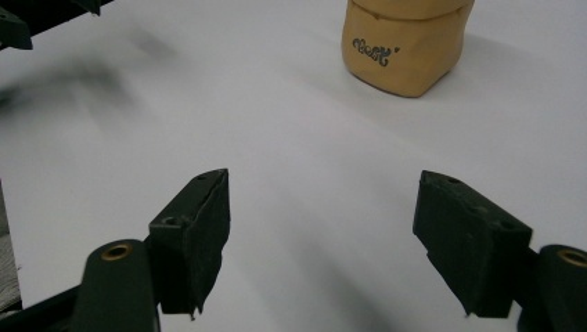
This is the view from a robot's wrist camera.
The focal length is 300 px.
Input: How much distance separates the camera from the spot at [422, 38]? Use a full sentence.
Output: Measured from the camera, the spot at [422, 38] is 178 millimetres away.
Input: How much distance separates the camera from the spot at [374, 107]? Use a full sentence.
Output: Measured from the camera, the spot at [374, 107] is 217 millimetres away.
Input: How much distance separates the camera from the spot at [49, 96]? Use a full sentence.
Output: Measured from the camera, the spot at [49, 96] is 327 millimetres away.
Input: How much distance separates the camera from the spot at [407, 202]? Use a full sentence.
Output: Measured from the camera, the spot at [407, 202] is 166 millimetres away.
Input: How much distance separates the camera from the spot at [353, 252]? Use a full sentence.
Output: Measured from the camera, the spot at [353, 252] is 156 millimetres away.
